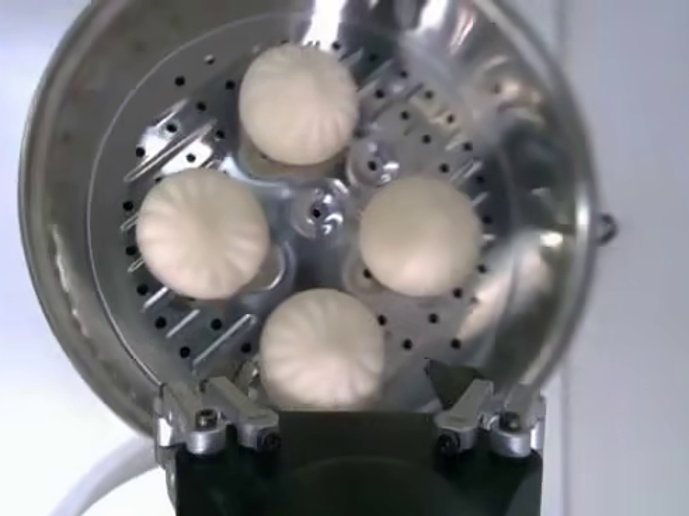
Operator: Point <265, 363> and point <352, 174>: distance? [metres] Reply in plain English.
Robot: My estimate is 0.136 meters.
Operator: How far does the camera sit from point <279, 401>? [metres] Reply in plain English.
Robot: Its depth is about 0.249 meters.
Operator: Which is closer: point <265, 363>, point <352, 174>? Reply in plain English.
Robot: Point <265, 363> sits closer.
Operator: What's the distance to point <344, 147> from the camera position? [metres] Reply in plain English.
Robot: It's roughly 0.307 meters from the lens.
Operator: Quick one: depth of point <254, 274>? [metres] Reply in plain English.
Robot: Estimated at 0.263 meters.
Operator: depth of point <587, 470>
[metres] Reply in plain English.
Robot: Around 0.459 meters.
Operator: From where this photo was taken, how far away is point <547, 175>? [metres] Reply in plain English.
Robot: Its depth is about 0.280 meters.
